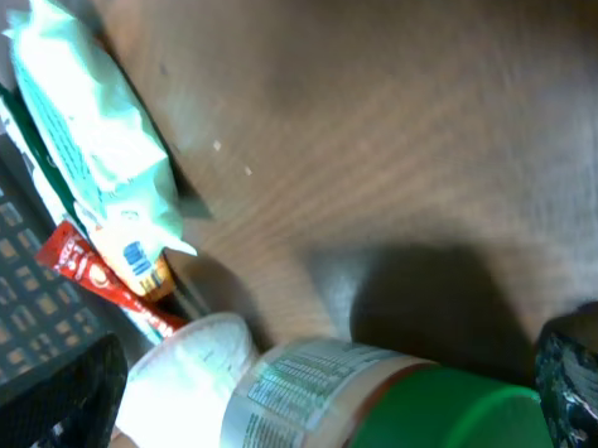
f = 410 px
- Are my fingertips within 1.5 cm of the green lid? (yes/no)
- no
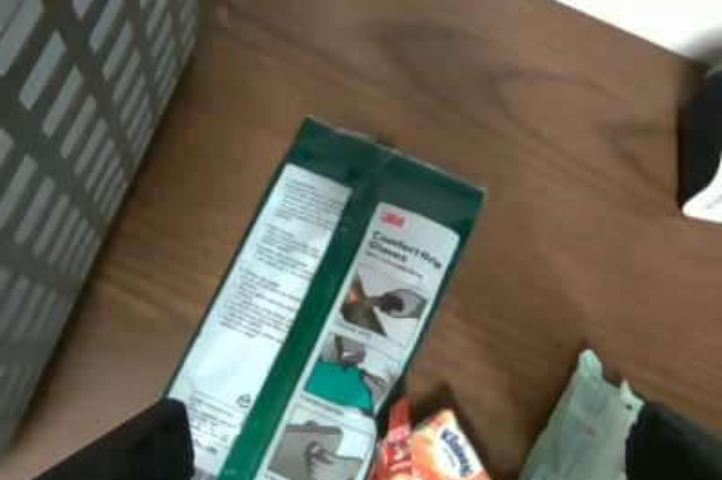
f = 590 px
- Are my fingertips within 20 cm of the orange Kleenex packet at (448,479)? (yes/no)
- no
